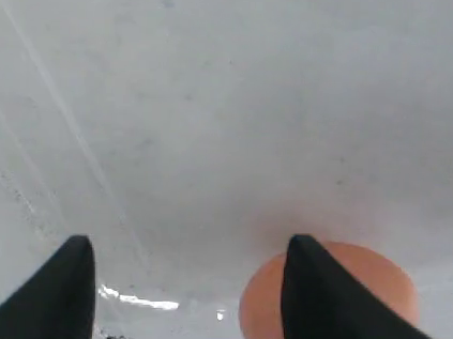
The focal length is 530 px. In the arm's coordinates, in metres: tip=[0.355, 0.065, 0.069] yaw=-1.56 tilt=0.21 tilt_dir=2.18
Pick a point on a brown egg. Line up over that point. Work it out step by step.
Brown egg: pixel (255, 306)
Going straight down, the gripper lands at: (227, 133)
Offset right in the picture: about 0.015 m
Offset up in the picture: about -0.048 m
Picture right, in the arm's axes = (cos(yaw), sin(yaw)) = (cos(-1.56), sin(-1.56)) = (0.011, -1.000)
Picture up, in the arm's axes = (-sin(yaw), cos(yaw)) = (1.000, 0.011)
Move = offset right * picture right + offset up * picture up = 0.015 * (0.011, -1.000) + (-0.048) * (1.000, 0.011) = (-0.048, -0.016) m
New position = tip + move = (0.355, 0.065) + (-0.048, -0.016) = (0.307, 0.049) m
Distance to move = sqrt((-0.048)^2 + (-0.016)^2) = 0.051 m
Lined up to begin with (within 0.02 m)? 0.051 >= 0.02, so no
